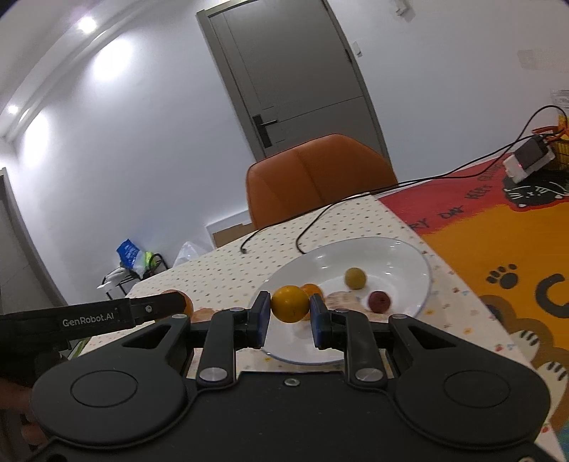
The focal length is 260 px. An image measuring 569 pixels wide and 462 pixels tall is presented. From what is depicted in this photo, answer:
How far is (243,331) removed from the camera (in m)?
0.092

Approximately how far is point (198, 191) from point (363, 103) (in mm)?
1312

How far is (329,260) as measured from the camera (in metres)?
0.363

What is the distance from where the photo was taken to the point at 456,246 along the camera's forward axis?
1.039 ft

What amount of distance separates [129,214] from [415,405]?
7.306 ft

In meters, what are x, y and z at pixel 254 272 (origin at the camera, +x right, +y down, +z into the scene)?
(-0.067, 0.067, 0.471)

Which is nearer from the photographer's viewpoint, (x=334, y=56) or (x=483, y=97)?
(x=483, y=97)

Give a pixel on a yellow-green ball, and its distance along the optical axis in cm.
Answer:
(355, 279), 30.6 cm

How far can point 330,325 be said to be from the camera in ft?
0.316

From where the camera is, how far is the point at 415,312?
200 mm

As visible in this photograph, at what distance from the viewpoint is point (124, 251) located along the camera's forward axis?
173.7 centimetres

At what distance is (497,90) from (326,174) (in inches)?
25.00

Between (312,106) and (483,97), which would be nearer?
(483,97)

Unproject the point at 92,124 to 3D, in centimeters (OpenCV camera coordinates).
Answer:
(-160.5, -88.5, 154.4)

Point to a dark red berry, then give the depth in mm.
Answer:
(378,301), 254 mm

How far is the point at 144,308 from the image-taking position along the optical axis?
148mm

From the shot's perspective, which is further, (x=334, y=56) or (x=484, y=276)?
(x=334, y=56)

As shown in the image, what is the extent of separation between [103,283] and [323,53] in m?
2.485

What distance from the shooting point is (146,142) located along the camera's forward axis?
164.9cm
